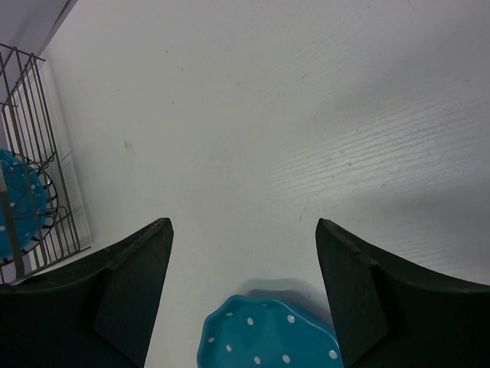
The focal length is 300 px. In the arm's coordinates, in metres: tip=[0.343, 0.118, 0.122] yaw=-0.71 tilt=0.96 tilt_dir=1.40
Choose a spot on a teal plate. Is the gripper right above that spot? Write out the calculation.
Teal plate: pixel (269, 333)
Going straight down, the gripper lands at: (333, 198)
Gap right in the image ≈ -0.056 m
Gap up in the image ≈ -0.130 m
Image right, in the arm's axes = (cos(yaw), sin(yaw)) = (cos(-0.71), sin(-0.71)) = (0.758, -0.652)
Image up, in the arm's axes = (-sin(yaw), cos(yaw)) = (0.652, 0.758)
Move = gap right × image right + gap up × image up = -0.056 × (0.758, -0.652) + (-0.130) × (0.652, 0.758) = (-0.127, -0.062) m
New position = tip + move = (0.343, 0.118) + (-0.127, -0.062) = (0.216, 0.056) m
Length of the move = √((-0.127)² + (-0.062)²) = 0.141 m
Lined up (within 0.02 m)? 0.141 ≥ 0.02, so no
